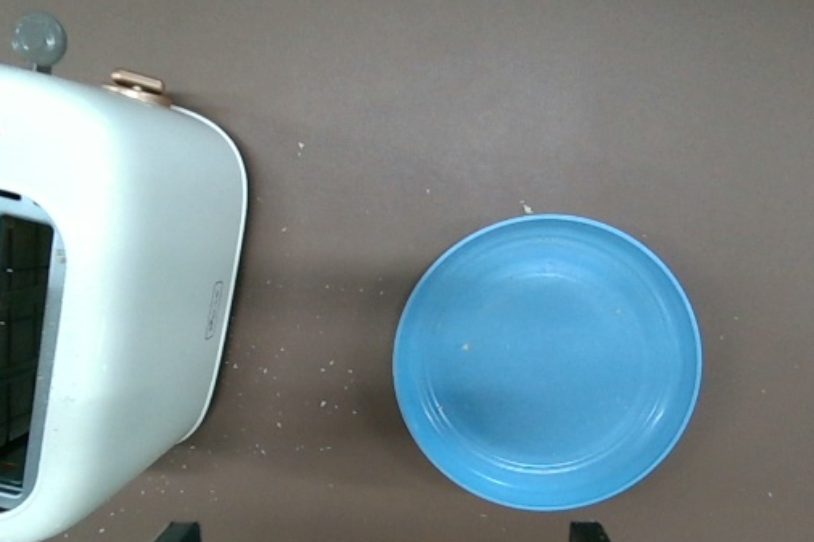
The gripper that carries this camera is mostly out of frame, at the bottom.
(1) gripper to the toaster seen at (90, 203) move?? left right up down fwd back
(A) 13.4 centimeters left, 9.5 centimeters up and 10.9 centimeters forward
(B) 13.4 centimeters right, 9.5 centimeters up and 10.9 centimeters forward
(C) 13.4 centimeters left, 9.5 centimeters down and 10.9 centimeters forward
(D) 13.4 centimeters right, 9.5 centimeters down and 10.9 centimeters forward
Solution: A
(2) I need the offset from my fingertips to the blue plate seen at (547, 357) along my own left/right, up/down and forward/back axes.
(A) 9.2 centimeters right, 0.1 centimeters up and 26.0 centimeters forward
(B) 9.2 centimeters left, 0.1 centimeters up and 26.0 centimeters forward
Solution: A
